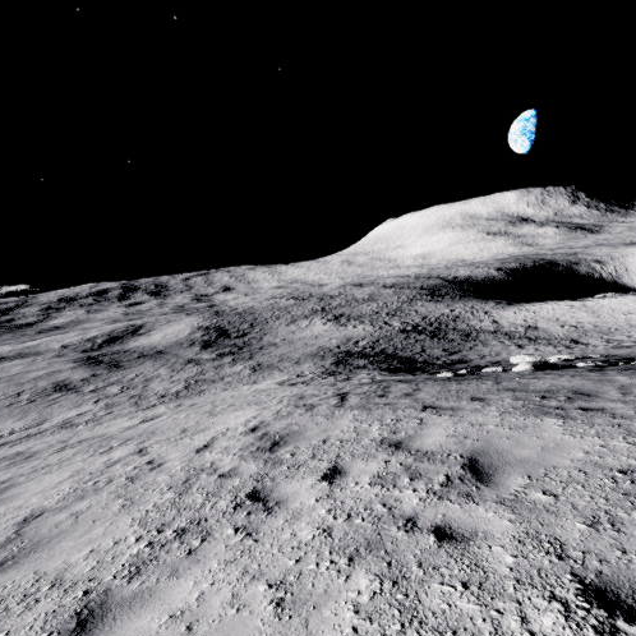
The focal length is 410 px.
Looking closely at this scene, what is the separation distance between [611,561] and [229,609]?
2.81m

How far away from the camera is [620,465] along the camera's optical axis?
12.8 feet

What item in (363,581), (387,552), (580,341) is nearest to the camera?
(363,581)

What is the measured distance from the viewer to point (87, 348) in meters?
68.8

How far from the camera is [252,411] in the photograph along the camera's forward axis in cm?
1228

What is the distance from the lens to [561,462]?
423 centimetres

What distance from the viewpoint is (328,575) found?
3.23m

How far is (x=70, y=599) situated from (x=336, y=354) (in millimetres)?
35785

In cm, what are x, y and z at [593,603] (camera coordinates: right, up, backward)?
(166, -172, -226)

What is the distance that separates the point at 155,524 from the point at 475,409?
542 cm

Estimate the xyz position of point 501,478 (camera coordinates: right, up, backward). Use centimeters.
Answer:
(197, -173, -416)

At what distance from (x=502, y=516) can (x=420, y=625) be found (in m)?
1.39

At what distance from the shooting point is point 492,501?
12.2ft

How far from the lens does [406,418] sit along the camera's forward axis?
746 centimetres

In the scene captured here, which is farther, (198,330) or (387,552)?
(198,330)

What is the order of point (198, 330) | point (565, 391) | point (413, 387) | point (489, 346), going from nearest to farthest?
point (565, 391)
point (413, 387)
point (489, 346)
point (198, 330)

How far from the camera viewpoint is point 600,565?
2557 mm

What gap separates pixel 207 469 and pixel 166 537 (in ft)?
7.57

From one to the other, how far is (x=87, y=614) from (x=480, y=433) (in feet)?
16.2

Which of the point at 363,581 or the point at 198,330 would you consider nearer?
the point at 363,581

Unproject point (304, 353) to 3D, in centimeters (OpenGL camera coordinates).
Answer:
(-124, -379, -4221)

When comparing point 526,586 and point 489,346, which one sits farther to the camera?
point 489,346

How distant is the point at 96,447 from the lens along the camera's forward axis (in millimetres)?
13051
